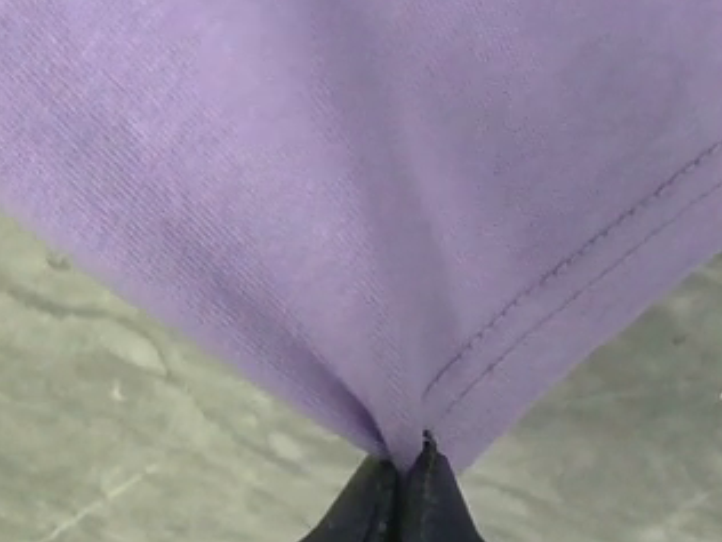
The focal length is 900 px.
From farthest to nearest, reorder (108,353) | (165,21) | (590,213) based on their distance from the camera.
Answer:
(108,353) → (590,213) → (165,21)

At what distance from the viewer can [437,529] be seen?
0.340ft

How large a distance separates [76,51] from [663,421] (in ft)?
0.43

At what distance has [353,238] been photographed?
141 millimetres

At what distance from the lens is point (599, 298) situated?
0.503 feet

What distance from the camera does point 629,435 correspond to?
187 millimetres

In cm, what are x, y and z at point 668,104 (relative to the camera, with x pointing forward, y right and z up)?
(13.5, 4.6, 2.5)

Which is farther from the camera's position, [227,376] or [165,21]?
[227,376]

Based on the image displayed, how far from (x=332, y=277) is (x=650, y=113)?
0.06 metres

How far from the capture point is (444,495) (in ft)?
0.39

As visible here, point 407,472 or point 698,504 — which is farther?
point 698,504

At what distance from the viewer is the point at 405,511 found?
0.11 m

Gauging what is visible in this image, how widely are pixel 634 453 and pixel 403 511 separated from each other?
0.311 feet

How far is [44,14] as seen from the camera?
12.4 cm

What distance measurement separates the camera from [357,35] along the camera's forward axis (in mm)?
126

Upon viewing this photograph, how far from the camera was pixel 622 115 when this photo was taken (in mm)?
135

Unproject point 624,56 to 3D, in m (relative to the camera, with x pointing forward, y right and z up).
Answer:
(0.129, 0.038, 0.031)

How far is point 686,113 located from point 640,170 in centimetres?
1.1

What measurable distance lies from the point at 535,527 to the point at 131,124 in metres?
0.13

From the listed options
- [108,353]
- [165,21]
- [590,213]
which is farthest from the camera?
[108,353]

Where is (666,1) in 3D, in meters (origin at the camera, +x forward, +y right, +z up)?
(0.125, 0.042, 0.037)

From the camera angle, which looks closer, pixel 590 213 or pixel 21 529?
pixel 590 213

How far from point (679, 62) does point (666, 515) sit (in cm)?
11.8
